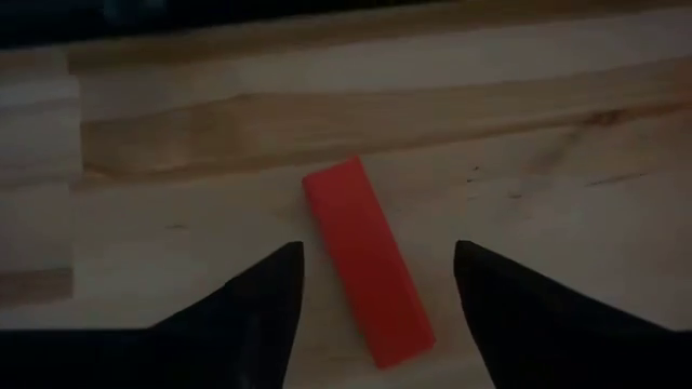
Along the viewing direction, how far away is the red block, in millimetres? Number only. 137
Let's figure out how wide the red block is. Use millimetres. Number only. 25
What's your best estimate of how long the red block is, in millimetres? Number only. 79
